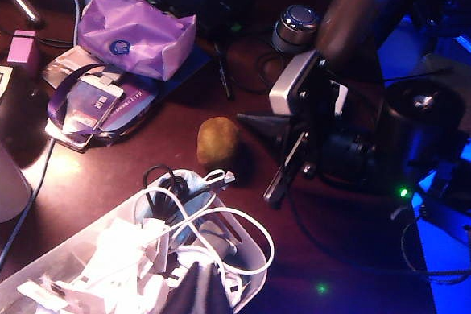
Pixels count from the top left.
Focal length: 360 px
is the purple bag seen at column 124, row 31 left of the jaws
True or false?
True
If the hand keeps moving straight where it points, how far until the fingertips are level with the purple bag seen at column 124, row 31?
0.421 m
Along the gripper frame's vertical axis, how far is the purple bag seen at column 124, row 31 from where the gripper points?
0.053 m down
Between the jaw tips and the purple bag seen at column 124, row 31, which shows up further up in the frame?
The purple bag seen at column 124, row 31
